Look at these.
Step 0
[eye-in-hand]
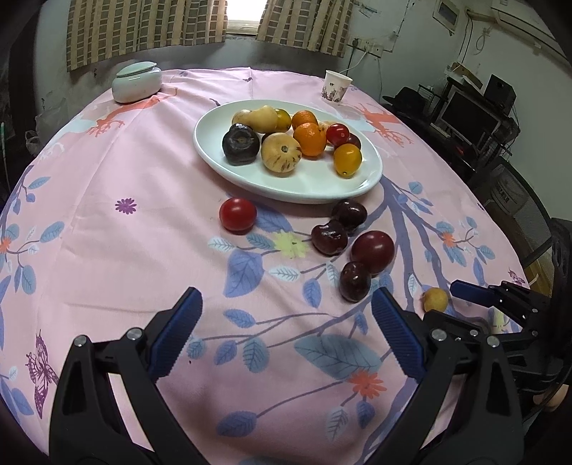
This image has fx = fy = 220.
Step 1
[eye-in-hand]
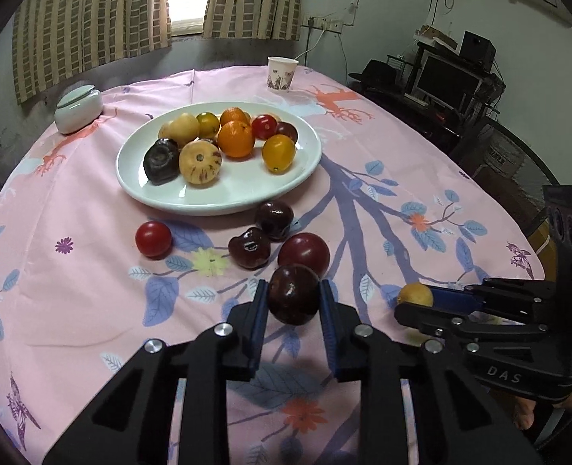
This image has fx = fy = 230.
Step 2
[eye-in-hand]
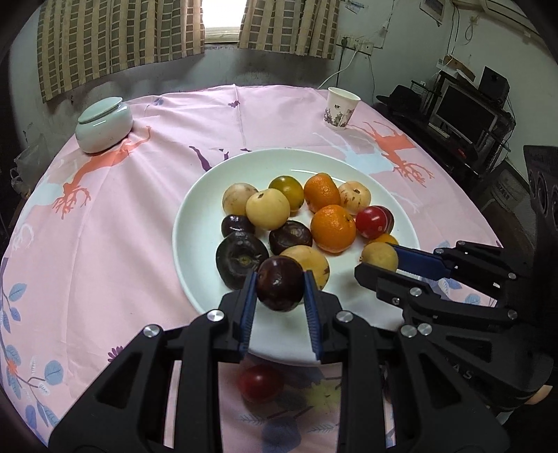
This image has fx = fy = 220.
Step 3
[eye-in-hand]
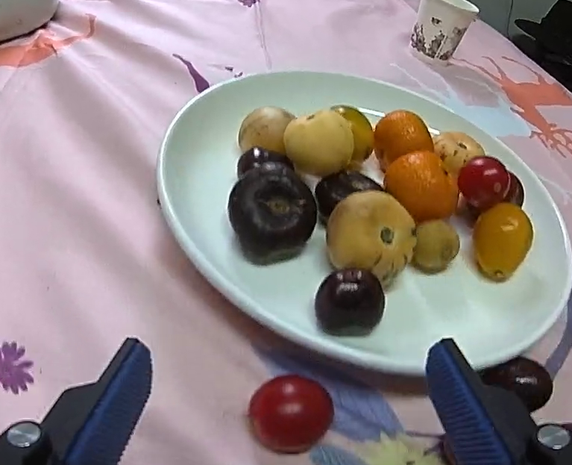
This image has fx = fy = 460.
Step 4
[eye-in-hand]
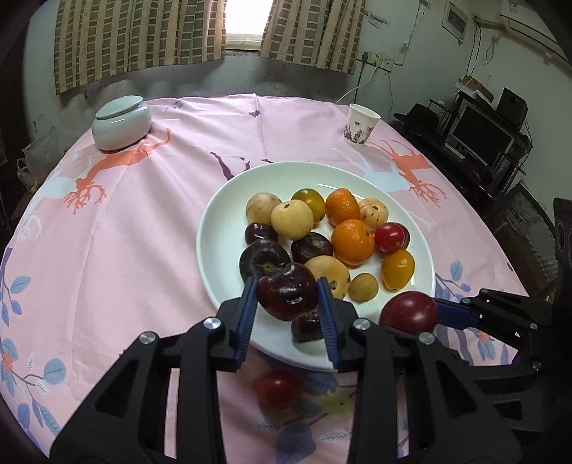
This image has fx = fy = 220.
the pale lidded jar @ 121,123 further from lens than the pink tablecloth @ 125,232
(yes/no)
yes
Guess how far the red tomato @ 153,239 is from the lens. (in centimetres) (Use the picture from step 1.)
16.7 centimetres
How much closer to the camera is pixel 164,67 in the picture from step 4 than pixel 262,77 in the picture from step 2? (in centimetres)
21.2 centimetres
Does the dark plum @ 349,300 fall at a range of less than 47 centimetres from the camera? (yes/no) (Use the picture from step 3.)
yes
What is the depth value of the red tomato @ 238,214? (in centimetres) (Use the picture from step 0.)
18.1 centimetres
